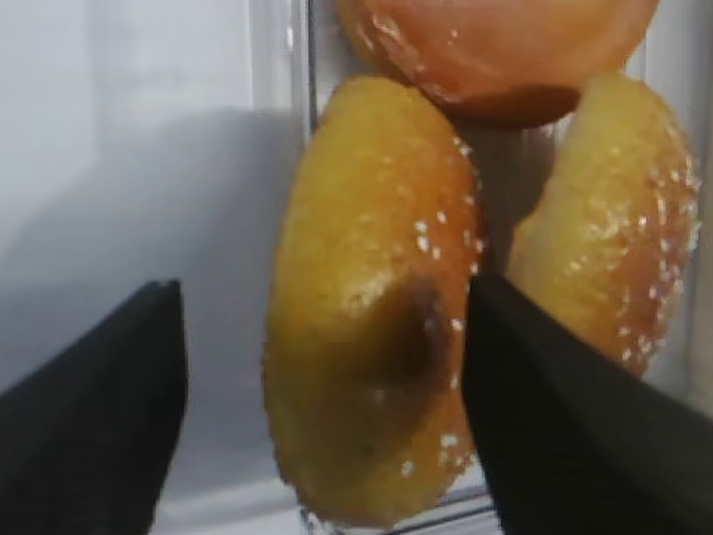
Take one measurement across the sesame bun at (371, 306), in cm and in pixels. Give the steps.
True span ≈ 9.0 cm
Edges: (365, 526), (379, 77)
Span in the image = √((379 - 365)² + (526 - 77)²) = 449 px
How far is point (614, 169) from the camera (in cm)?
14.5
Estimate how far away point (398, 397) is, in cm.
12.3
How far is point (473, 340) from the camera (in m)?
0.12
